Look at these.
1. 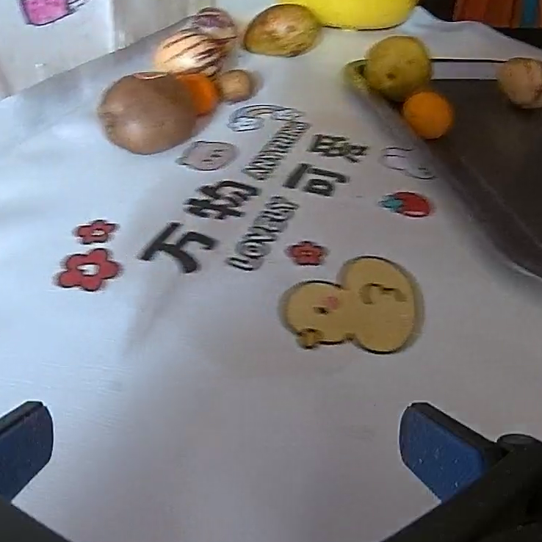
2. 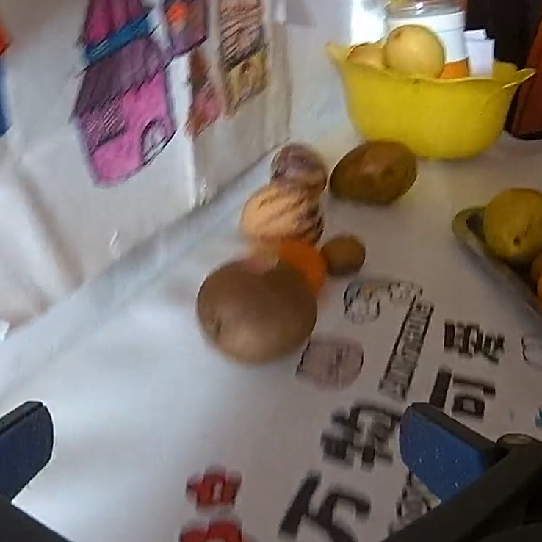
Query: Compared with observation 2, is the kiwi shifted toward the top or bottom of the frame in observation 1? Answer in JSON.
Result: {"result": "top"}
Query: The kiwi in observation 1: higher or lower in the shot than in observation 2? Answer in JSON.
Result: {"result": "higher"}
